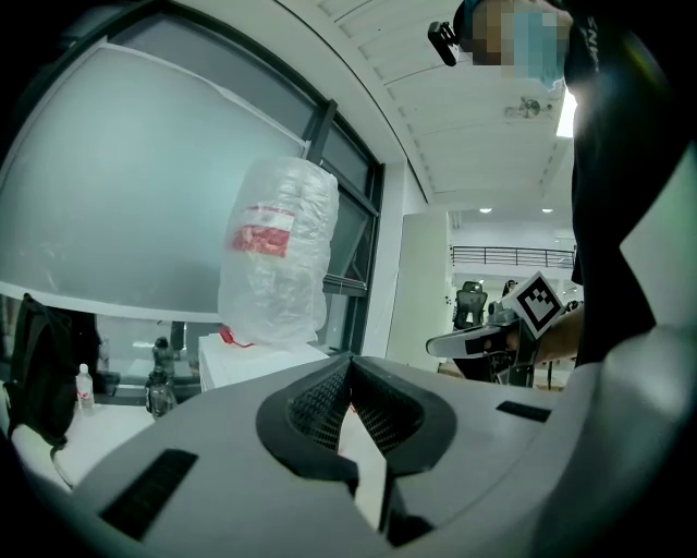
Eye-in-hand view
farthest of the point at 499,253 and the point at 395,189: the point at 499,253
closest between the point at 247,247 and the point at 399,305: the point at 247,247
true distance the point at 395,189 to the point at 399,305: 138 centimeters
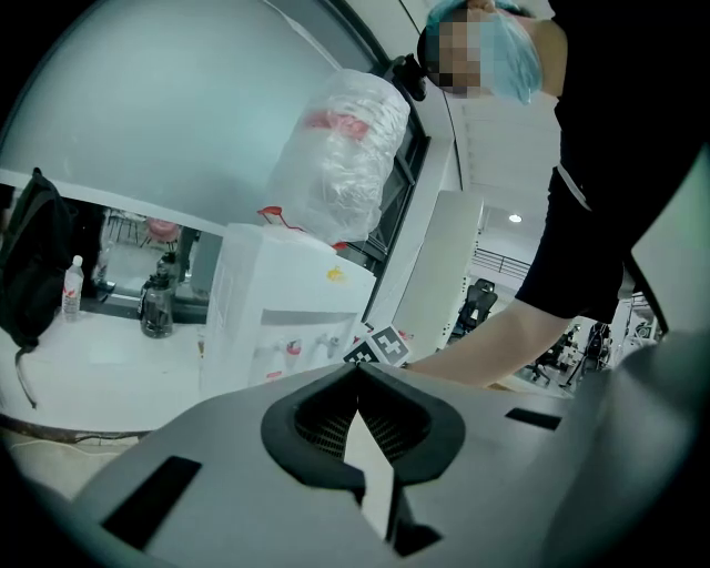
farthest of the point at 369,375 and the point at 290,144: the point at 290,144
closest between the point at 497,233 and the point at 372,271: the point at 372,271
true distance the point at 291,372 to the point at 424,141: 262 centimeters
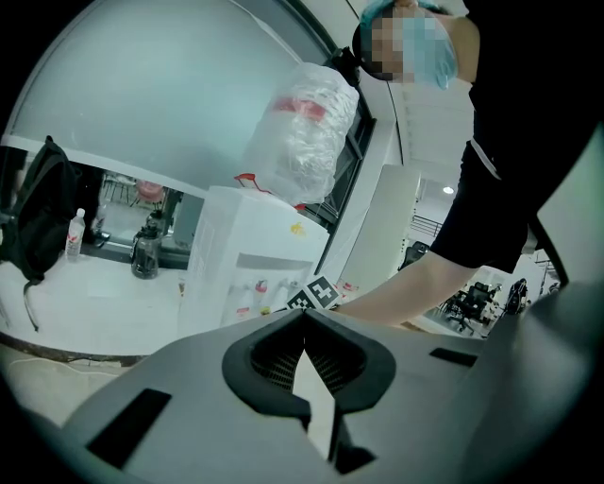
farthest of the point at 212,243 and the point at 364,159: the point at 364,159
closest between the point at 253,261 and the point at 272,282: the point at 253,261
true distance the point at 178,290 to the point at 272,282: 45 centimeters
